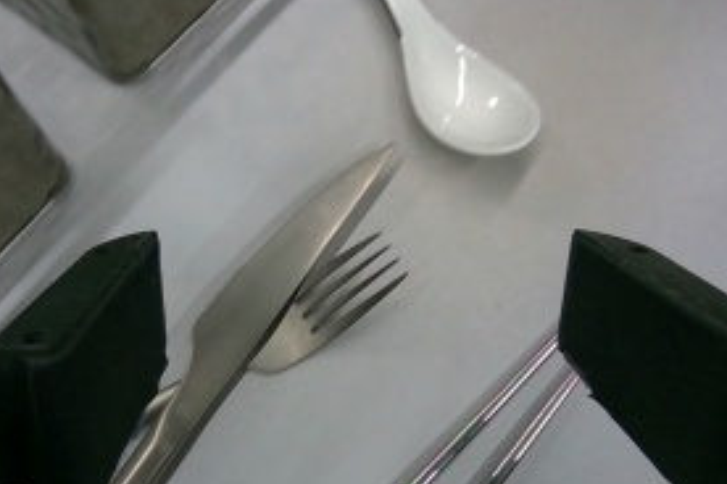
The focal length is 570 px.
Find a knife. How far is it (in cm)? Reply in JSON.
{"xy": [235, 324], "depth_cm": 19.4}
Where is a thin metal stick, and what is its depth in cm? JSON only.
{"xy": [464, 432], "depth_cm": 19.0}
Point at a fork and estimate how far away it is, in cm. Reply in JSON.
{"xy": [317, 322], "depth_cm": 19.9}
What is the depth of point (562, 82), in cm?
23.9
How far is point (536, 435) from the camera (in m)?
0.191
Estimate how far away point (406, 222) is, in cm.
21.4
